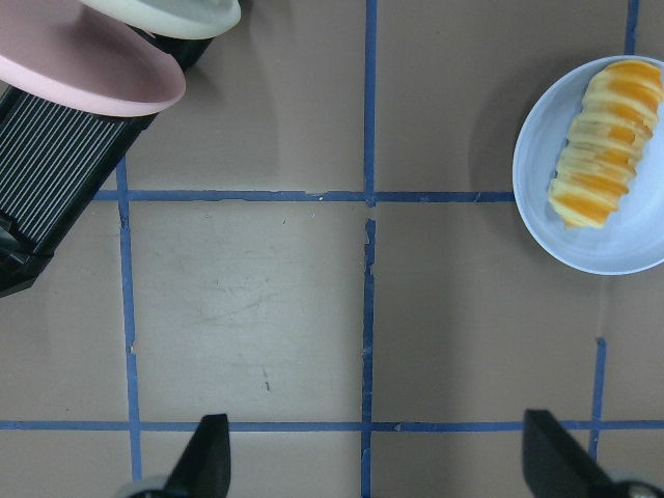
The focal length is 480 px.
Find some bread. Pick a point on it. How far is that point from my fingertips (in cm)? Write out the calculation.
Where the fingertips would meet: at (372, 423), depth ≈ 16.0 cm
Bread: at (609, 132), depth ≈ 41.9 cm
Ahead = object depth - fingertip depth = 41.9 - 16.0 = 25.9 cm
Right of the fingertips ≈ 22.7 cm
Down from the fingertips ≈ -16.1 cm
Straight-line distance = √(ahead² + right² + down²) = √(25.9² + 22.7² + (-16.1)²) = 38.0 cm
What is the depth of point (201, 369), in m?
0.49
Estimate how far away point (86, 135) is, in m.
0.44
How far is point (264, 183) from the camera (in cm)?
46.8
